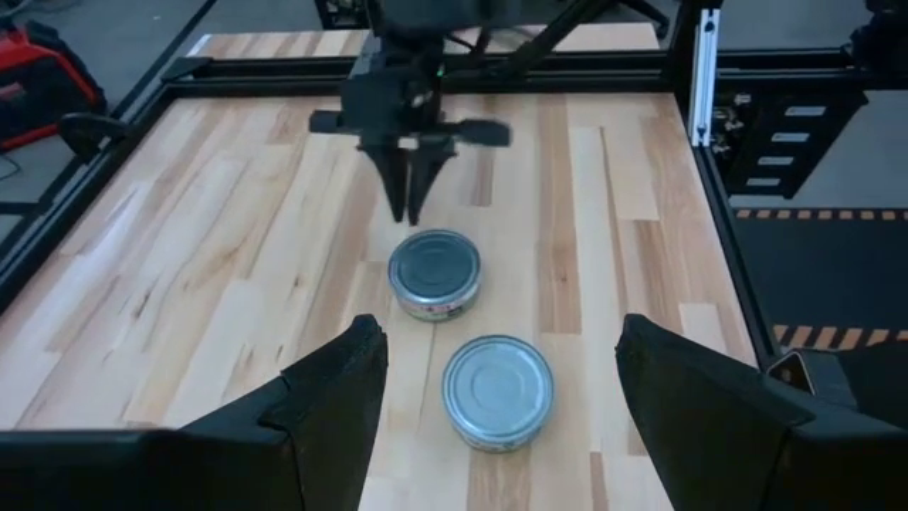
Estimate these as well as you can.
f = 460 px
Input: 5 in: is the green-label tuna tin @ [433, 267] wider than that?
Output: No
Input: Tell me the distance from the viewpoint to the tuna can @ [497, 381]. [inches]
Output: 14.1 in
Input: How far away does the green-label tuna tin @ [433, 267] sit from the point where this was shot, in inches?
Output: 16.7 in
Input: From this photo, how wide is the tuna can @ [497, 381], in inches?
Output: 3.3 in
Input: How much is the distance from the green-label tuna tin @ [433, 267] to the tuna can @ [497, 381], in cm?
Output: 12.1 cm
